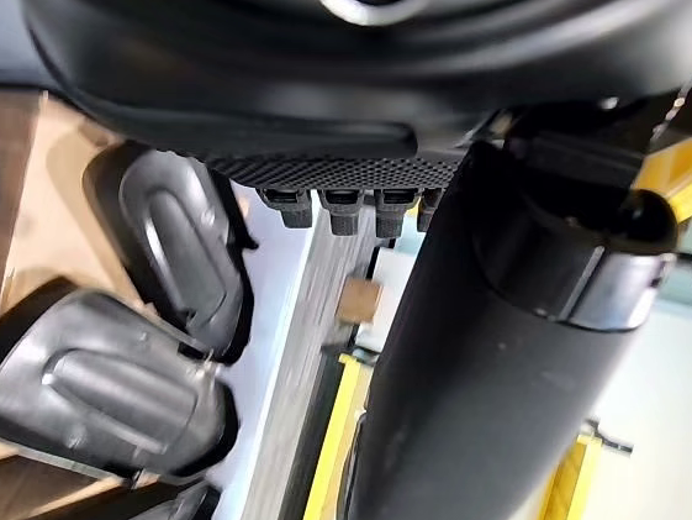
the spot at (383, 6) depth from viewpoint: 1.7 inches
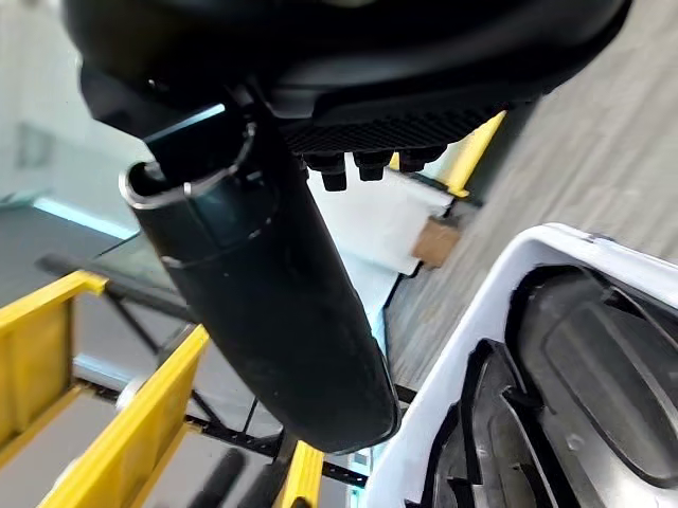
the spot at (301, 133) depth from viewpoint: 2.4 inches
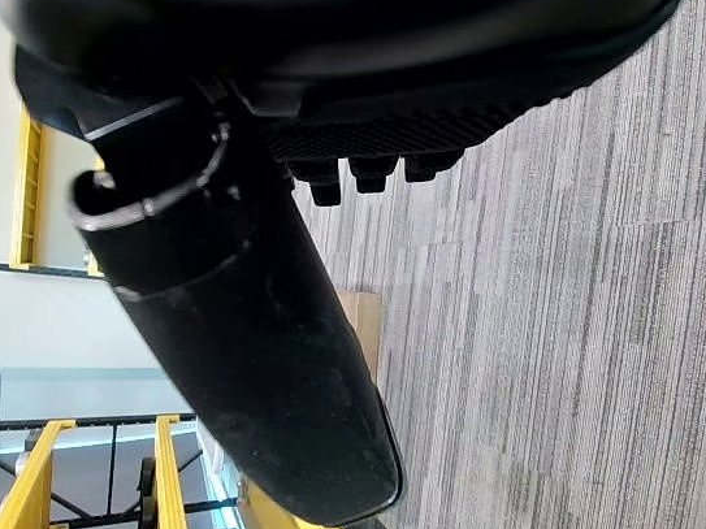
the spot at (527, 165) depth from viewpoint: 34.5 inches
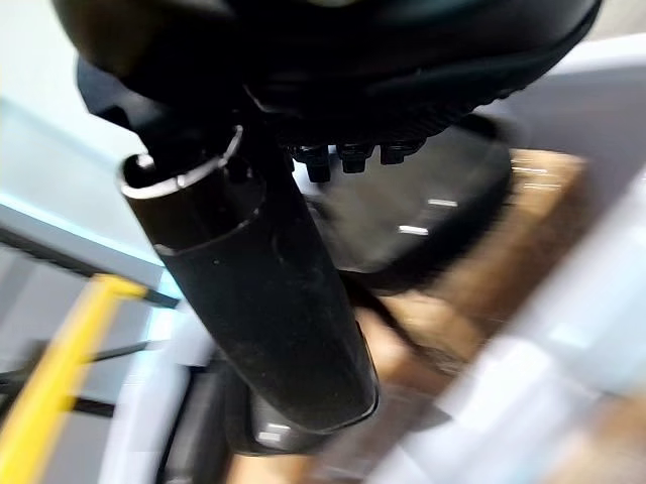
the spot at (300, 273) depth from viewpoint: 2.5 inches
